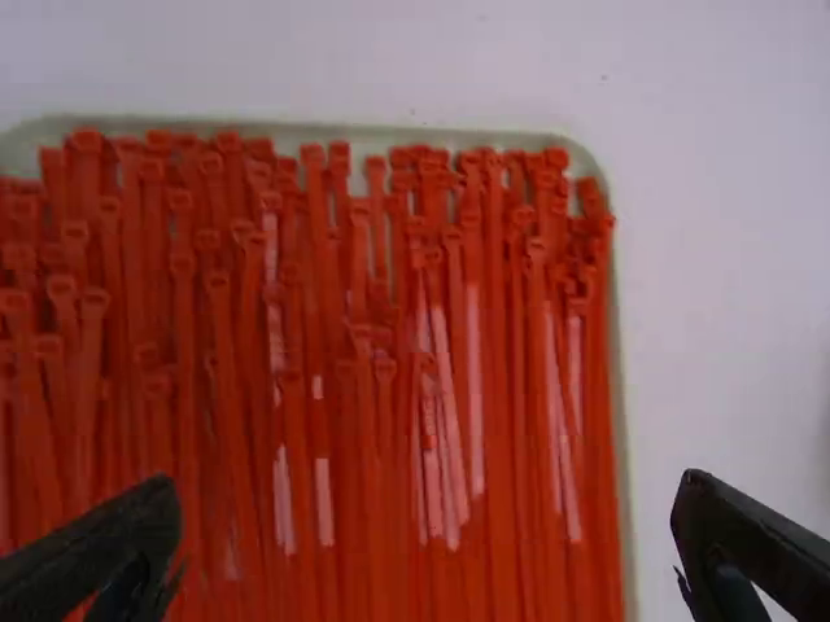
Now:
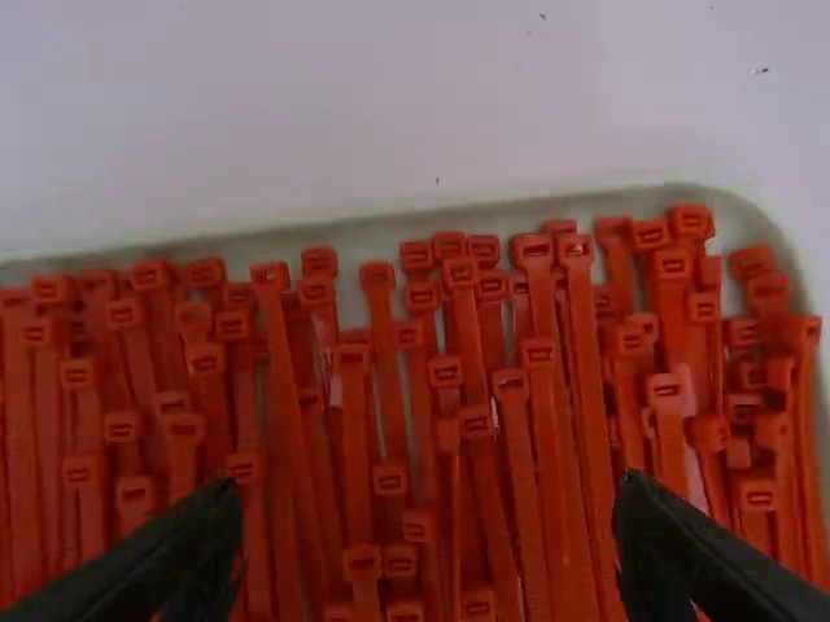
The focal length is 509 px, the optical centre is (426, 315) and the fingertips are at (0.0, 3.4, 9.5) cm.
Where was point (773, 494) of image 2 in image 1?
[584, 306]
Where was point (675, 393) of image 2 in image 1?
[541, 248]
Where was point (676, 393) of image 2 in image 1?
[542, 249]
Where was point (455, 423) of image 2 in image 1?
[419, 254]
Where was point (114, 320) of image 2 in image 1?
[205, 167]
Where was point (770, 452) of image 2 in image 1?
[585, 284]
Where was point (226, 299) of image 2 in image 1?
[278, 166]
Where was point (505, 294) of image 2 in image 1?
[451, 185]
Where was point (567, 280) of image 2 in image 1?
[488, 181]
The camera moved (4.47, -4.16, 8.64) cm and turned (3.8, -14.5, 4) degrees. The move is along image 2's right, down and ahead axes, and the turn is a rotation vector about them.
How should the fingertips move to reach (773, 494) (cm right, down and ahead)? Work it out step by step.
In image 1: (584, 306)
Lens distortion: small
Corrected for the turn = (584, 306) rotated by (-3.8, 14.5, -4) degrees = (741, 324)
Parallax in y = 324 − 494 = -170 px
Pixels from centre = 324 − 315 = 9 px
Depth = (focal length × move down − pixels from centre × move ahead) ÷ parallax = (509 × (-4.16) − 9 × 8.64) ÷ (-170) = (-2117.44 − 77.76) ÷ (-170) = -2195.2 ÷ (-170) = 12.9 cm
Right of the camera = (x − centre x) × depth ÷ focal length = (773 − 426) × 12.9 ÷ 509 = 8.8 cm
Down from the camera = (y − centre y) × depth ÷ focal length = (494 − 315) × 12.9 ÷ 509 = 4.5 cm
Offset = (right, down, depth) − fingertips = (8.8, 4.5, 12.9) − (0.0, 3.4, 9.5) = (8.8, 1.1, 3.4) cm
Between the fingers? no
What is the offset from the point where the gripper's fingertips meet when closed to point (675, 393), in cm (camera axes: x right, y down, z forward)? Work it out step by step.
In image 1: (541, 248)
Lens distortion: small
Corrected for the turn = (541, 248) rotated by (-3.8, 14.5, -4) degrees = (682, 264)
Parallax in y = 264 − 393 = -129 px
Pixels from centre = 264 − 315 = -51 px
Depth = (focal length × move down − pixels from centre × move ahead) ÷ parallax = (509 × (-4.16) − (-51) × 8.64) ÷ (-129) = (-2117.44 − (-440.64)) ÷ (-129) = -1676.8 ÷ (-129) = 13.0 cm
Right of the camera = (x − centre x) × depth ÷ focal length = (675 − 426) × 13.0 ÷ 509 = 6.4 cm
Down from the camera = (y − centre y) × depth ÷ focal length = (393 − 315) × 13.0 ÷ 509 = 2.0 cm
Offset = (right, down, depth) − fingertips = (6.4, 2.0, 13.0) − (0.0, 3.4, 9.5) = (6.4, -1.4, 3.5) cm
Between the fingers? no
